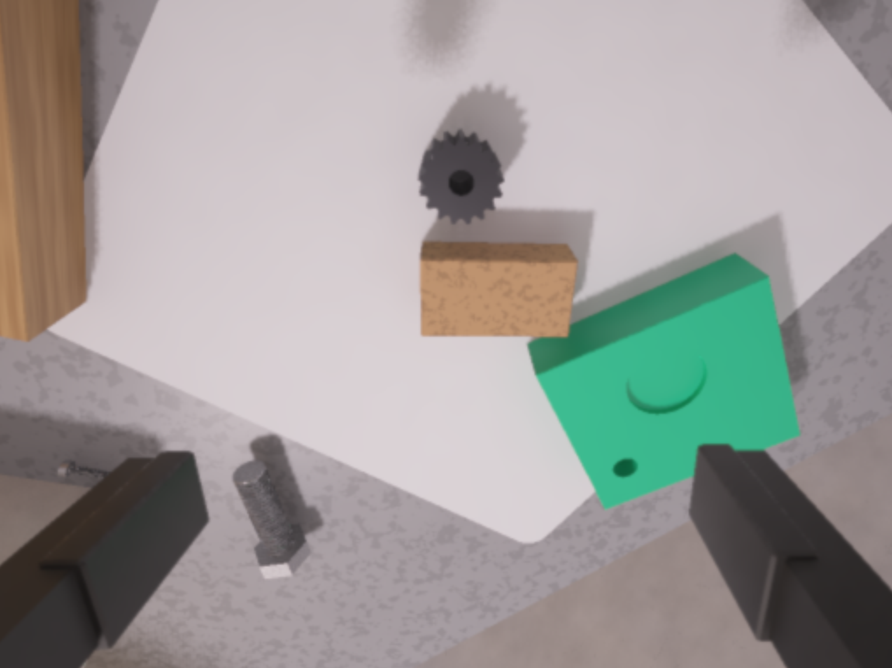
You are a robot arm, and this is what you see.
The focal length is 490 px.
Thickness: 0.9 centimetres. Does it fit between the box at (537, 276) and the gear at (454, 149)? Yes
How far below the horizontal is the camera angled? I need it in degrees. 60
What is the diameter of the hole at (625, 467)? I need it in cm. 1.3
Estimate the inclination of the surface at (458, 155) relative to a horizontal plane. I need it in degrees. 2
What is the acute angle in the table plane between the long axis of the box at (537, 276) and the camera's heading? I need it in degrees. 90
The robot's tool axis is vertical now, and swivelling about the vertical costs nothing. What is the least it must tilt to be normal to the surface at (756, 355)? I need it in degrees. 0
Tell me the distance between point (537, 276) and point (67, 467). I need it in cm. 24.8
